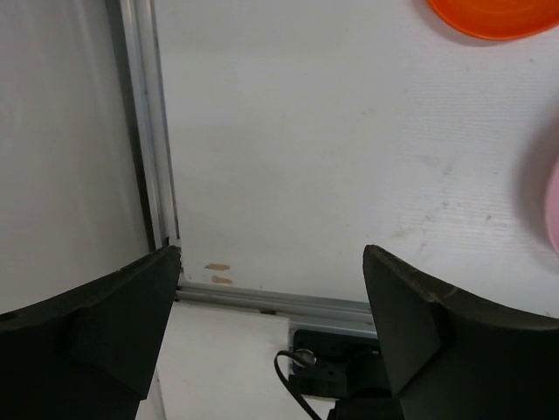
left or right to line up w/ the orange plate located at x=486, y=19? The answer is right.
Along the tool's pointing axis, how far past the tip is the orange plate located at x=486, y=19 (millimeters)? 201 millimeters along the approach axis.
